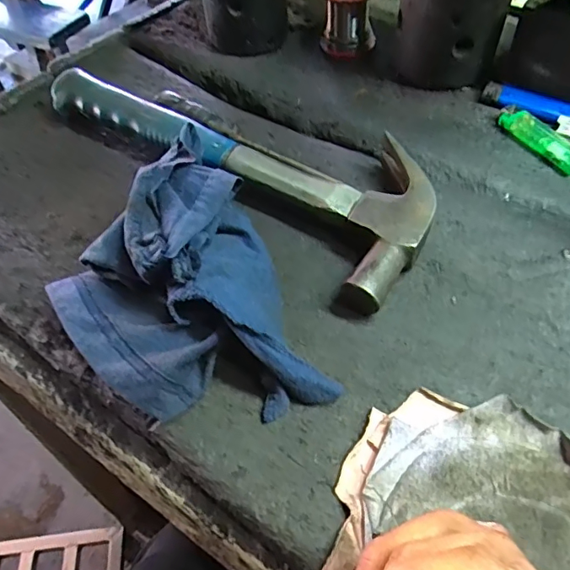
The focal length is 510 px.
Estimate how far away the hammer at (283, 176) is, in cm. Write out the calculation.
Opposite edges: (66, 70), (392, 287)
Physical size across the line of sight ≈ 30.5 cm
Size in the image = √((392 − 66)² + (287 − 70)²) = 392 px
Depth = focal length × physical size ÷ size in the image = 510 × 30.5 ÷ 392 = 39.7 cm
